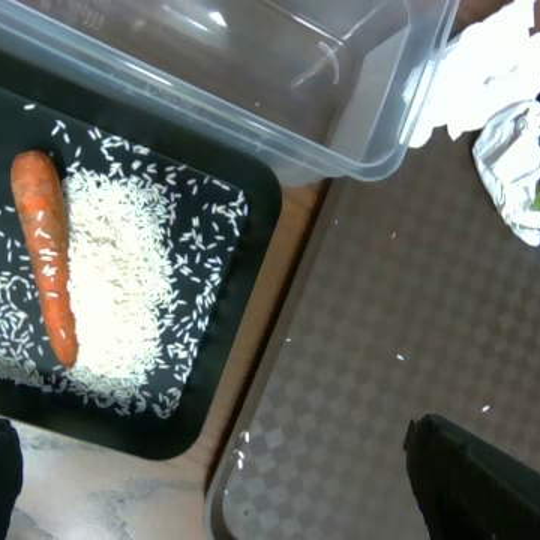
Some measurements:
In the direction the fingers point, how far is the carrot located at (35, 182) ahead of the jaws (millimeters)? Answer in a sentence. -> The axial distance from the jaws to the carrot located at (35, 182) is 200 mm.
My fingers vs the carrot located at (35, 182): how far apart, left to right (millimeters)? Answer in a sentence. -> For the fingers to line up with the carrot located at (35, 182), the hand should shift 99 mm to the left.
